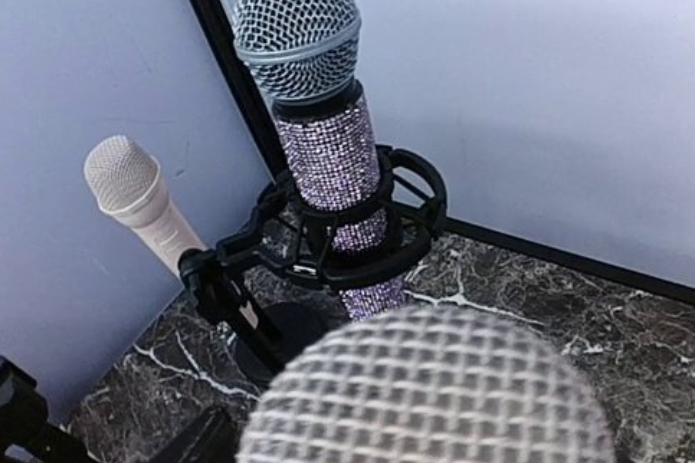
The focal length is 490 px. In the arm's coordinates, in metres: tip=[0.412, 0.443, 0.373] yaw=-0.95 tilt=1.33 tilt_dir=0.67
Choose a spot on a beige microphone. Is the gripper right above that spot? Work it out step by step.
Beige microphone: pixel (123, 176)
Going straight down, the gripper lands at: (388, 433)
Gap right in the picture: about -0.175 m
Gap up in the picture: about 0.177 m
Picture right, in the arm's axes = (cos(yaw), sin(yaw)) = (cos(-0.95), sin(-0.95)) = (0.582, -0.813)
Picture up, in the arm's axes = (-sin(yaw), cos(yaw)) = (0.813, 0.582)
Move = gap right * picture right + gap up * picture up = -0.175 * (0.582, -0.813) + 0.177 * (0.813, 0.582) = (0.042, 0.245) m
Target = tip + move = (0.412, 0.443) + (0.042, 0.245) = (0.454, 0.688) m
Length of the move = sqrt(0.042^2 + 0.245^2) = 0.249 m
Lined up (within 0.02 m)? 0.249 >= 0.02, so no
